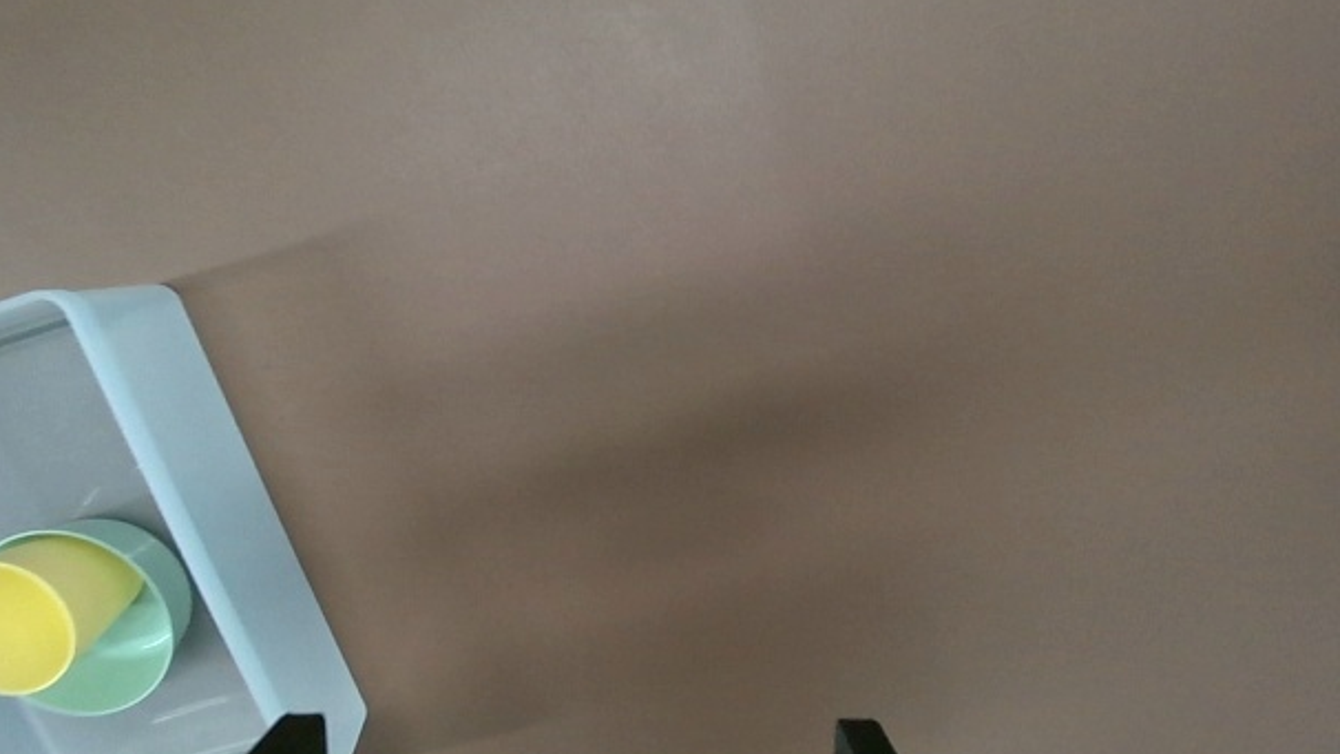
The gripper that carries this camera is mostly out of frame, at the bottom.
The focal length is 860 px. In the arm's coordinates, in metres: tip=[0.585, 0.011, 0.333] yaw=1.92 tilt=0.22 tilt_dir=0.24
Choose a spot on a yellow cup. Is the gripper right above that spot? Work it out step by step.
Yellow cup: pixel (16, 620)
Going straight down, the gripper lands at: (635, 335)
Offset right in the picture ≈ -0.330 m
Offset up in the picture ≈ -0.129 m
Picture right, in the arm's axes = (cos(yaw), sin(yaw)) = (cos(1.92), sin(1.92)) = (-0.342, 0.940)
Picture up, in the arm's axes = (-sin(yaw), cos(yaw)) = (-0.940, -0.342)
Move = offset right * picture right + offset up * picture up = -0.330 * (-0.342, 0.940) + (-0.129) * (-0.940, -0.342) = (0.234, -0.266) m
New position = tip + move = (0.585, 0.011) + (0.234, -0.266) = (0.819, -0.255) m
Distance to move = sqrt(0.234^2 + (-0.266)^2) = 0.354 m
Lined up (within 0.02 m)? 0.354 >= 0.02, so no
